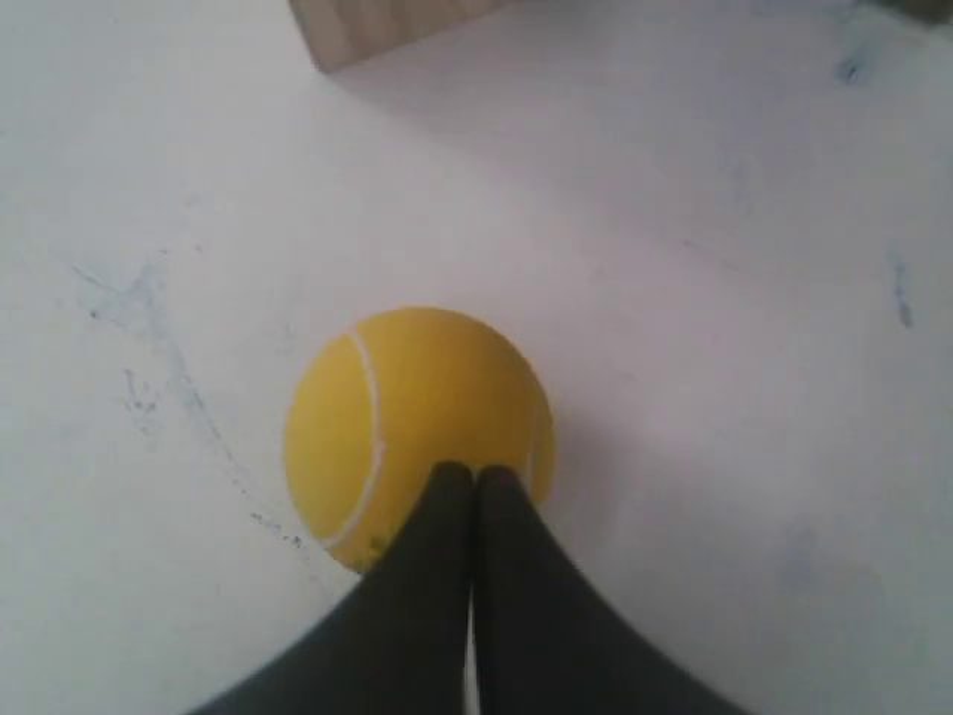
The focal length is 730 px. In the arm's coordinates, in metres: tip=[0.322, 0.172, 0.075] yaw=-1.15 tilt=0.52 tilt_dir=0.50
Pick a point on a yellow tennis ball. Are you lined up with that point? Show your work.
Yellow tennis ball: at (419, 388)
Going straight down, the gripper lands at: (478, 494)
Error right in the image ~ -0.010 m
Error up in the image ~ 0.022 m
Image right, in the arm's axes = (cos(yaw), sin(yaw)) = (cos(-1.15), sin(-1.15)) = (0.408, -0.913)
Image up, in the arm's axes = (-sin(yaw), cos(yaw)) = (0.913, 0.408)
Move = error right * image right + error up * image up = -0.010 * (0.408, -0.913) + 0.022 * (0.913, 0.408) = (0.016, 0.018) m
Goal = tip + move = (0.322, 0.172) + (0.016, 0.018) = (0.338, 0.190) m
Distance to move = sqrt(0.016**2 + 0.018**2) = 0.024 m
Lined up (within 0.02 m)? 0.024 >= 0.02, so no
